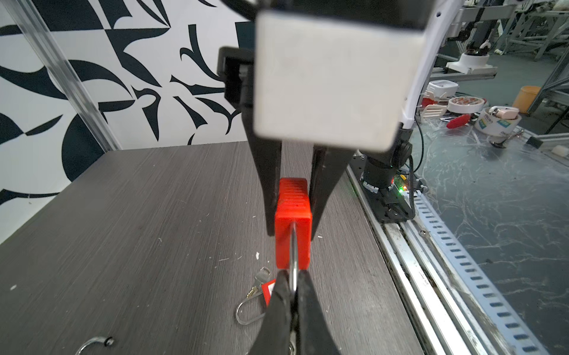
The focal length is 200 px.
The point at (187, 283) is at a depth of 31 centimeters.
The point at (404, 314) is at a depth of 27 centimeters.
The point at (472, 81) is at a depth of 99 centimeters.
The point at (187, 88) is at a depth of 60 centimeters.
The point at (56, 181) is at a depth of 51 centimeters.
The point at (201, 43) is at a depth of 54 centimeters.
